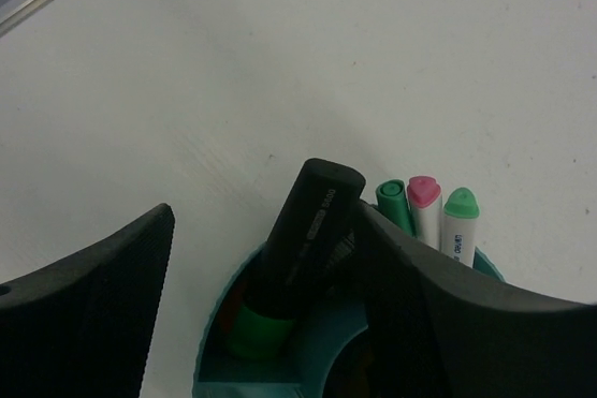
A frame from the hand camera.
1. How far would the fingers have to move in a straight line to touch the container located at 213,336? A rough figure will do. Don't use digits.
six centimetres
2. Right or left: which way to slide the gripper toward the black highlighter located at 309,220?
right
